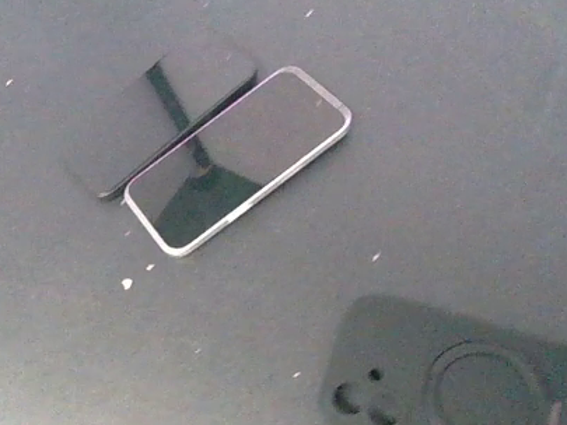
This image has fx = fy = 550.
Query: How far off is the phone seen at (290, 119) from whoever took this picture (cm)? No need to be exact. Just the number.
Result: 36
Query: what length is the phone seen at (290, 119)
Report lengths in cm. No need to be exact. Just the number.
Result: 15
